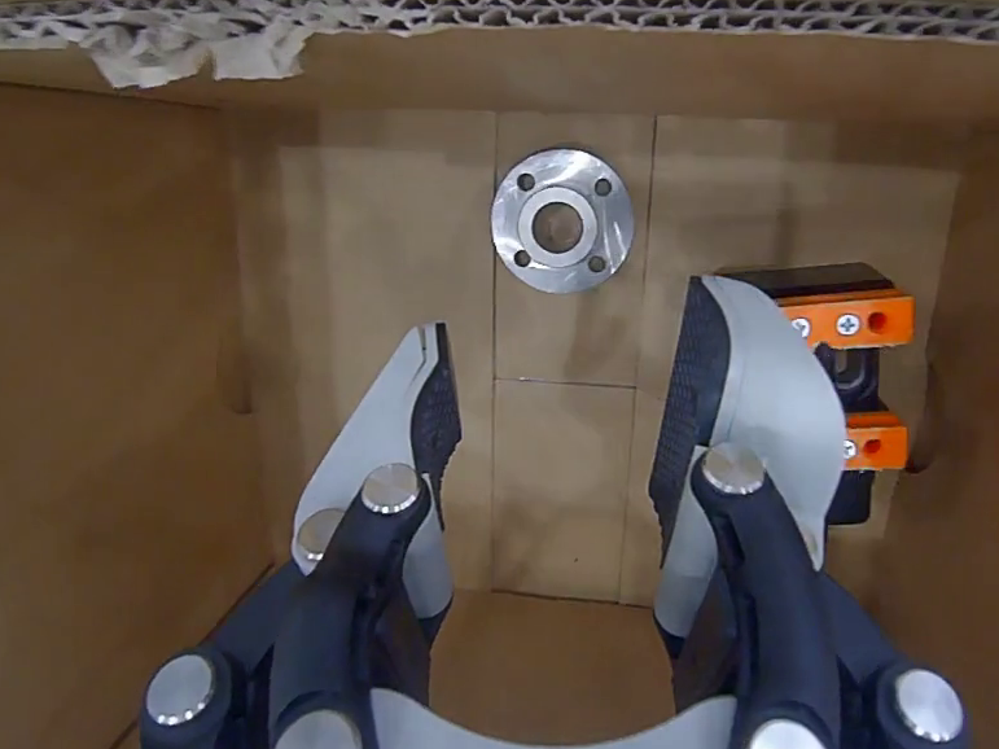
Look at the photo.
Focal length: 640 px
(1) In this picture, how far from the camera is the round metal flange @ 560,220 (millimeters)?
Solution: 256 mm.
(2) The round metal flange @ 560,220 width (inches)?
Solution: 2.2 in.
